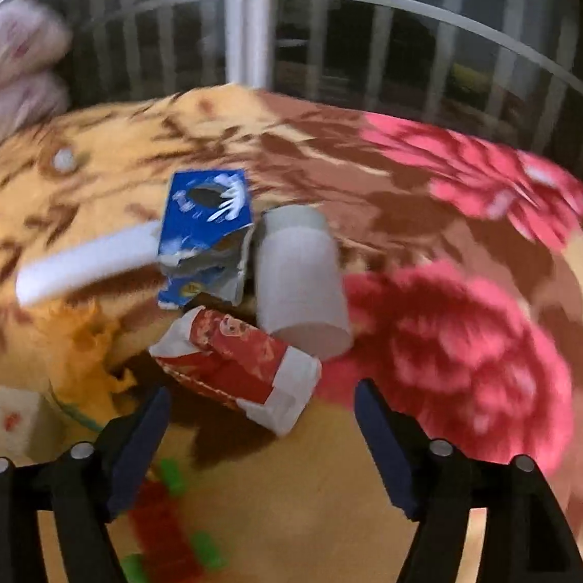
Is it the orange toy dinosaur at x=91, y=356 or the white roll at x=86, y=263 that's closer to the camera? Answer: The orange toy dinosaur.
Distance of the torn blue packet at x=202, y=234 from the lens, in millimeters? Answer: Approximately 148 millimeters.
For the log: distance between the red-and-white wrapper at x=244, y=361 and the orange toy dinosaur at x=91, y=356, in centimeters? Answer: Approximately 7.6 centimeters.
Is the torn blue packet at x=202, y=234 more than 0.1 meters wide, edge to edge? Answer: No.
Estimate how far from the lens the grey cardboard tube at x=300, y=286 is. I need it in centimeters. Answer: Approximately 14.6 centimeters.
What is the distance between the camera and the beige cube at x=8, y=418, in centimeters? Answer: Approximately 11.0 centimeters.
